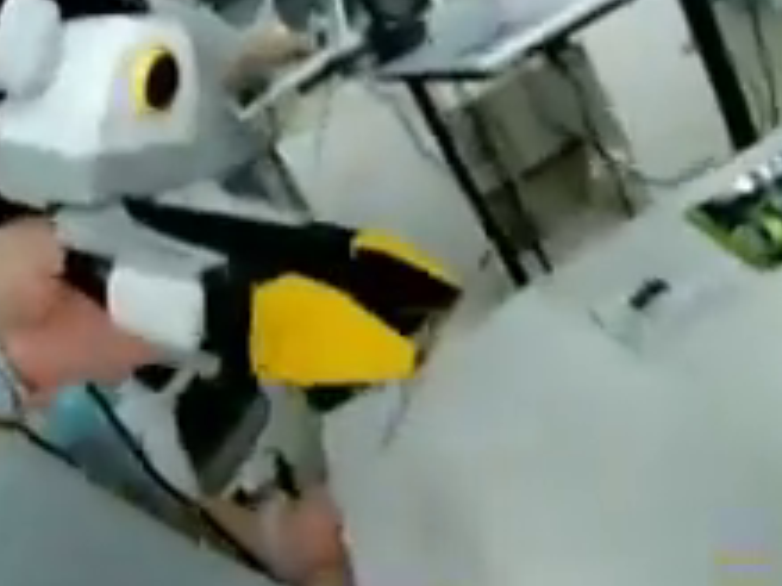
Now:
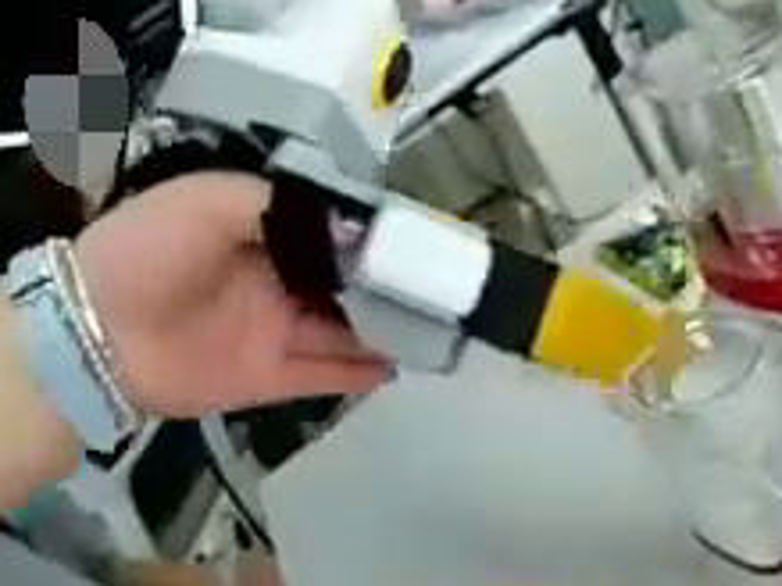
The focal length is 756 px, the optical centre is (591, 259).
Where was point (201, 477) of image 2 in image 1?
[251, 407]
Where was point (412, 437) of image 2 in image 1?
[483, 380]
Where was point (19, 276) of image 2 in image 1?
moved
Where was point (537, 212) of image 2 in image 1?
[611, 170]
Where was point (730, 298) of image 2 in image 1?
out of view
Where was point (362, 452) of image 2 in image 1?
[428, 390]
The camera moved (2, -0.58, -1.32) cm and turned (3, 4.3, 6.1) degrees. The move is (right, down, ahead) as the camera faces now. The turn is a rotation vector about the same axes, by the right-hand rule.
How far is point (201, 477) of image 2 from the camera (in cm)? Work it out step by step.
In image 1: (251, 407)
Lens distortion: too large to triangulate
Estimated depth: about 129.9 cm
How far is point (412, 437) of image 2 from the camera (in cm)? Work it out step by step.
In image 1: (483, 380)
Lens distortion: too large to triangulate
Estimated depth: about 40.3 cm
